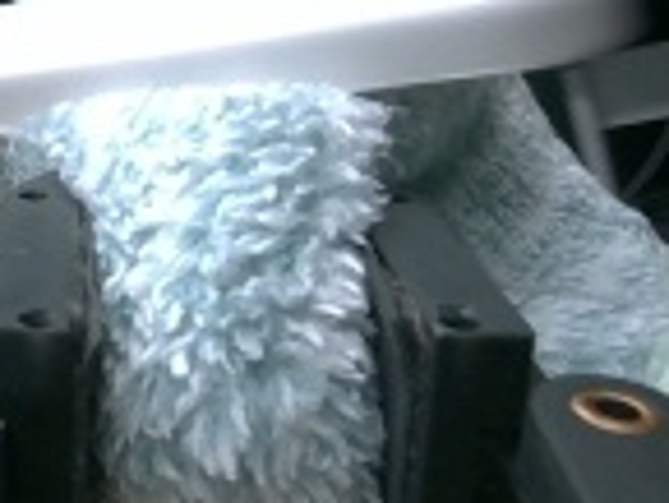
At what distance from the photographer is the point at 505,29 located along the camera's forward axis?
0.313 ft

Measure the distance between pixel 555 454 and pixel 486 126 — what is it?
0.060 metres

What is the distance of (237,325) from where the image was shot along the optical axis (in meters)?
0.083

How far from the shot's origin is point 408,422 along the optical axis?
0.082 metres

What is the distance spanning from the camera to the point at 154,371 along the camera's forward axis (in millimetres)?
82

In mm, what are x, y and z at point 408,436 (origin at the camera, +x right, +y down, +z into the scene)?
(5, 14, 83)

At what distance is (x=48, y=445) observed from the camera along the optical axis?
2.98 inches

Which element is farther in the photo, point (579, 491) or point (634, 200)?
point (634, 200)

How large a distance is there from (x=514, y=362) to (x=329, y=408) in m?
0.015

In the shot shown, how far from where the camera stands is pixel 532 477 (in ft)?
0.249

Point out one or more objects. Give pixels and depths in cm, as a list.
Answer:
- fluffy light-blue cloth (242,302): 8.3 cm

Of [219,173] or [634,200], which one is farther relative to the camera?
[634,200]

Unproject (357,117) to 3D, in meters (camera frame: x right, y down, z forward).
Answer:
(0.002, -0.013, 0.096)

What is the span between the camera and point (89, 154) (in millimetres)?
96

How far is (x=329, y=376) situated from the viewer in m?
0.084

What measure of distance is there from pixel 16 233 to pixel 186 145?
0.017 m

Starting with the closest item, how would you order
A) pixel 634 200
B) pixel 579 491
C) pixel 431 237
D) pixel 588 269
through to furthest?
1. pixel 579 491
2. pixel 431 237
3. pixel 588 269
4. pixel 634 200

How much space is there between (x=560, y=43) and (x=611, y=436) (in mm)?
38
